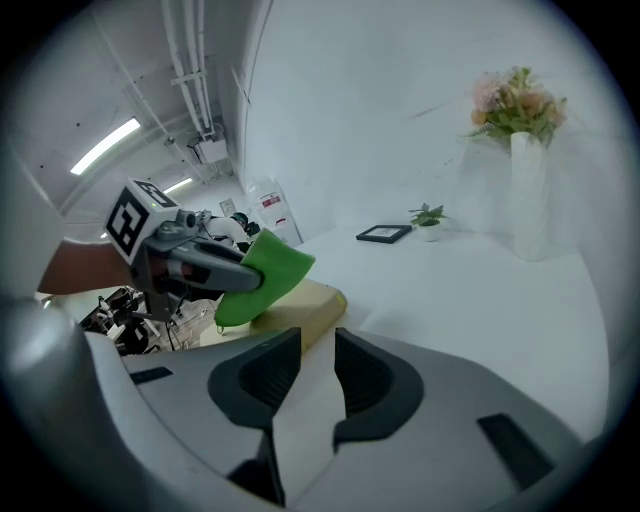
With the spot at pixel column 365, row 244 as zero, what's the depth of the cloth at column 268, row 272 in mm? -306
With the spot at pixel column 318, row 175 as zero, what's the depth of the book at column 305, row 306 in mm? -564
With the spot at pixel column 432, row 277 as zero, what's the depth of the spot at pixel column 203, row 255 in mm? -90
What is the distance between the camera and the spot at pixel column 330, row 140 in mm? 575
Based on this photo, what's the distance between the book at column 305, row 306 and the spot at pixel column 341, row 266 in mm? 205
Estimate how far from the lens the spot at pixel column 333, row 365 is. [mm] 167
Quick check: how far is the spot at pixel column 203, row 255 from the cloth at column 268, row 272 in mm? 76
